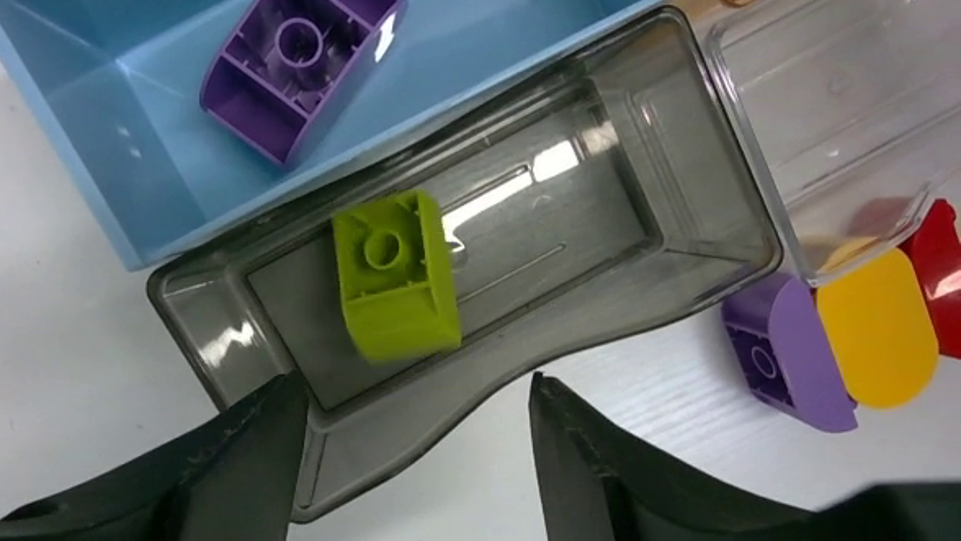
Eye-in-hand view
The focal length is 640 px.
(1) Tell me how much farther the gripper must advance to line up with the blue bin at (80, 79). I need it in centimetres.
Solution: 7.7 centimetres or so.
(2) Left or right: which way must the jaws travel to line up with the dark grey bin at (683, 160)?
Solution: Hmm, right.
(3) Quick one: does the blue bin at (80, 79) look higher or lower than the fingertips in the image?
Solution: The blue bin at (80, 79) is higher in the image.
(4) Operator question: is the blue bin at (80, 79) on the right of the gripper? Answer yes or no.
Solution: No
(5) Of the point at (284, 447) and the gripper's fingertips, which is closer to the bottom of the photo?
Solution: The point at (284, 447) is closer to the bottom edge than the gripper's fingertips.
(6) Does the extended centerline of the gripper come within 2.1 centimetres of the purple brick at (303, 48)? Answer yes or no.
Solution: No
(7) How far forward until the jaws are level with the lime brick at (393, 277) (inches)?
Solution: About 2.4 inches along the axis.
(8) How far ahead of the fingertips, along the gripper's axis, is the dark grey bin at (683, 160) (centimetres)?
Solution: The dark grey bin at (683, 160): 8.5 centimetres.
